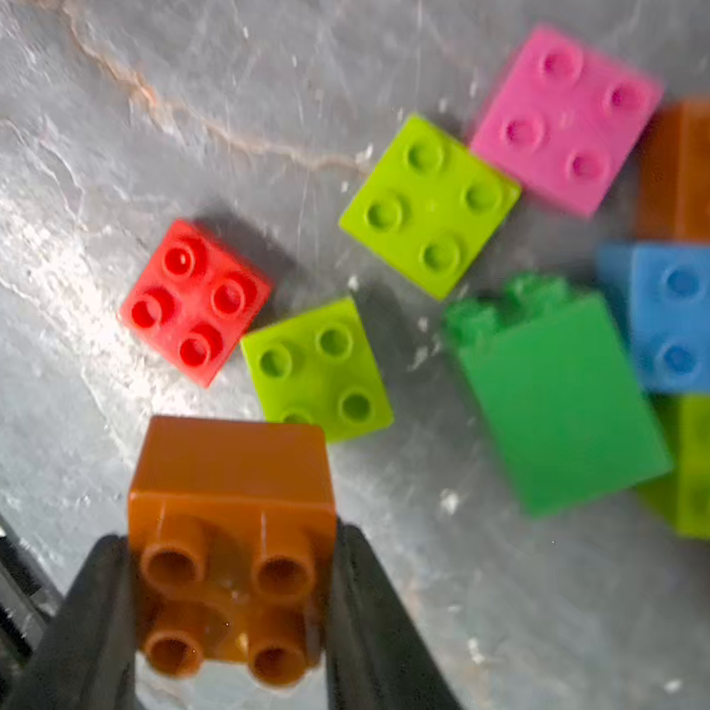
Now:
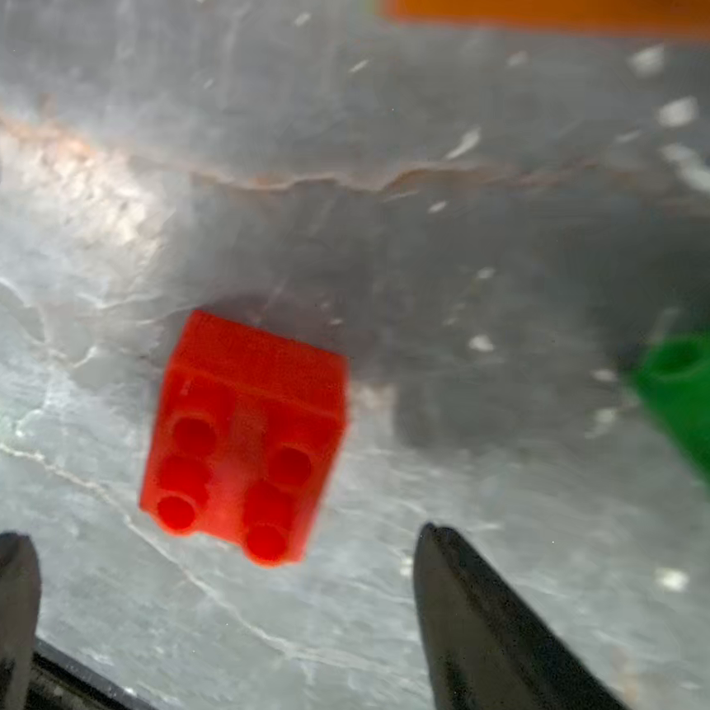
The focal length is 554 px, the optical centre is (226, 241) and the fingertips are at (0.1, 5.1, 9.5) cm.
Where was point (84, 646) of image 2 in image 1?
[3, 487]
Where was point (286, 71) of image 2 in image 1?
[278, 86]
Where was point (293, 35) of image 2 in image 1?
[288, 68]
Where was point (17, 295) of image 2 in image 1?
[72, 176]
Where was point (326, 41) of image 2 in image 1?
[303, 76]
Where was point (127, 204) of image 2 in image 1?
[164, 137]
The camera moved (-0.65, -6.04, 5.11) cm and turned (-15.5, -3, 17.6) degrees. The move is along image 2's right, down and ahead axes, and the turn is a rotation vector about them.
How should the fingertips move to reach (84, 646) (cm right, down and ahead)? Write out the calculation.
Same point in image 1: (3, 487)
Lens distortion: small
With the camera's turn undone = (3, 487) rotated by (15.5, 3, -17.6) degrees = (108, 367)
Parallax in y = 367 - 646 = -279 px
Pixels from centre = 367 - 241 = 126 px
Depth = (focal length * move down - pixels from centre * move ahead) / parallax = (554 * (-6.04) - 126 * 5.11) / (-279) = (-3346.16 - 643.86) / (-279) = -3990.02 / (-279) = 14.3 cm
Right of the camera ≈ -3.7 cm
Down from the camera ≈ 9.8 cm
From the fingertips = (right, down, depth) - fingertips = (-3.7, 9.8, 14.3) - (0.1, 5.1, 9.5) = (-3.8, 4.7, 4.8) cm
Would closing now pinch that exact spot? no
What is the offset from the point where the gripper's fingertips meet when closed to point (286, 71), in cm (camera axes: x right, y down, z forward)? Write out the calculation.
Same point in image 1: (278, 86)
Lens distortion: small
With the camera's turn undone = (278, 86) rotated by (15.5, 3, -17.6) degrees = (235, -107)
Parallax in y = -107 - 71 = -178 px
Pixels from centre = -107 - 241 = -348 px
Depth = (focal length * move down - pixels from centre * move ahead) / parallax = (554 * (-6.04) - (-348) * 5.11) / (-178) = (-3346.16 - (-1778.28)) / (-178) = -1567.88 / (-178) = 8.8 cm
Right of the camera ≈ 1.0 cm
Down from the camera ≈ -2.5 cm
From the fingertips = (right, down, depth) - fingertips = (1.0, -2.5, 8.8) - (0.1, 5.1, 9.5) = (0.9, -7.6, -0.7) cm
Would closing now pinch that exact spot? no
